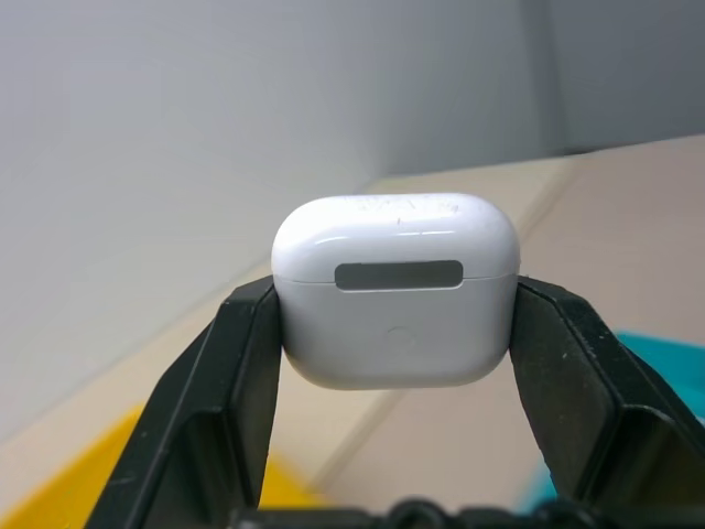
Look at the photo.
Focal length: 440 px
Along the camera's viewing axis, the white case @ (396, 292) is 85 millimeters out.
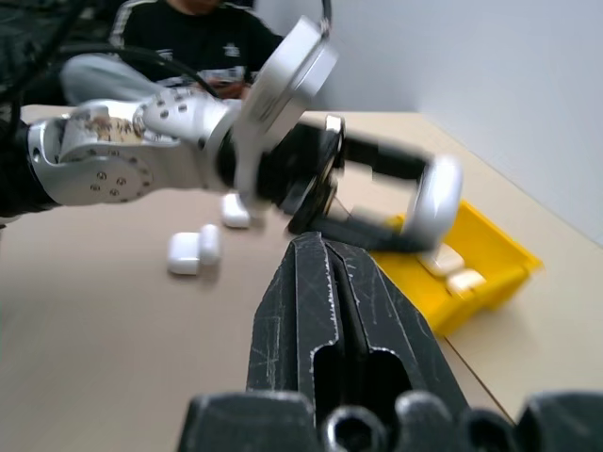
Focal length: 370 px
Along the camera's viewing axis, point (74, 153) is 235 millimeters out.
